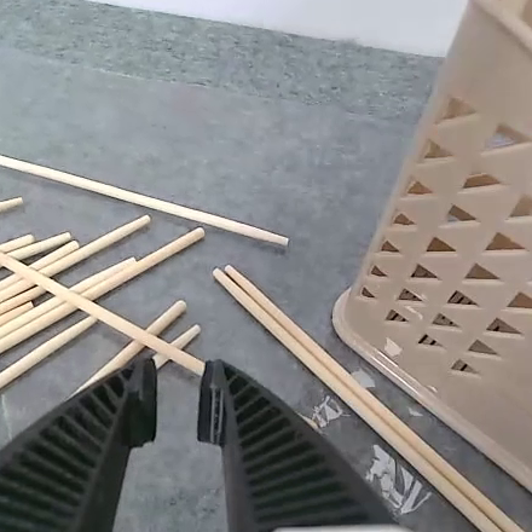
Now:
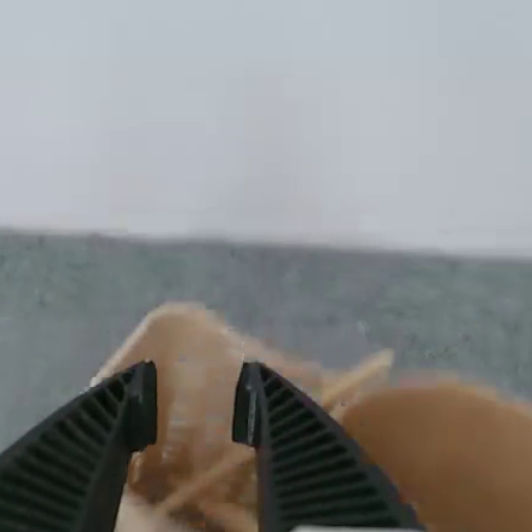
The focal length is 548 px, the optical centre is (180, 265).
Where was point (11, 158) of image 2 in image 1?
out of view
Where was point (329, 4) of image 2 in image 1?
out of view
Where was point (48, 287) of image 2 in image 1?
[303, 75]
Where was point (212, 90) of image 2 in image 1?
out of view
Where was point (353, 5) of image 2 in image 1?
out of view
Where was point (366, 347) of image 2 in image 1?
out of view
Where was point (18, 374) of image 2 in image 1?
[268, 144]
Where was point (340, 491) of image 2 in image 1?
on the gripper
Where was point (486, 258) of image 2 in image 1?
out of view
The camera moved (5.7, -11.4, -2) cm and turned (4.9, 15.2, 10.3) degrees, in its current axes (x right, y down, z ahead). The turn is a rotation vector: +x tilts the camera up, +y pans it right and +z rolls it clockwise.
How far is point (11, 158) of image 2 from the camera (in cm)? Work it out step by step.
In image 1: out of view, so can't triangulate
Depth by eye ≈ 40.5 cm
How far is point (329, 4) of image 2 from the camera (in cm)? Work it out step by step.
In image 1: out of view, so can't triangulate
Depth by eye ≈ 32.5 cm
